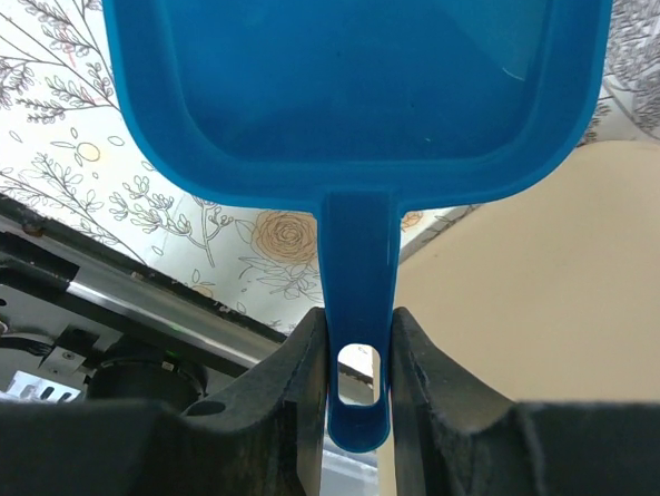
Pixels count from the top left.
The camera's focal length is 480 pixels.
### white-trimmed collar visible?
no

